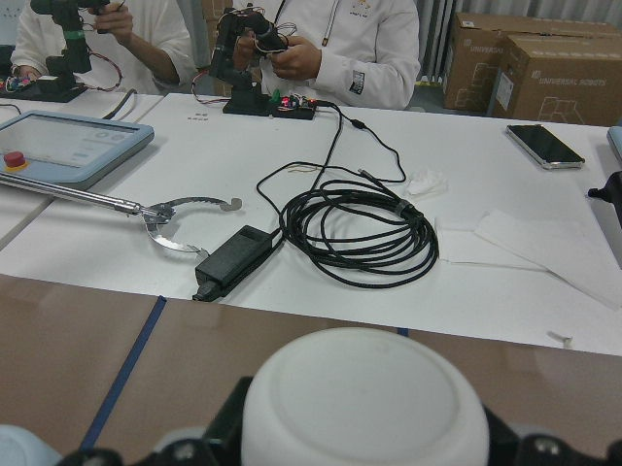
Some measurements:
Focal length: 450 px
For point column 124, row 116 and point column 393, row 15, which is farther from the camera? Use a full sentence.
Of point column 124, row 116 and point column 393, row 15, the one sitting further away is point column 393, row 15.
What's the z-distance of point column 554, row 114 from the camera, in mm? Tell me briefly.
Point column 554, row 114 is at a depth of 2305 mm.
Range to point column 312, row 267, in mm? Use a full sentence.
Point column 312, row 267 appears at a camera distance of 607 mm.
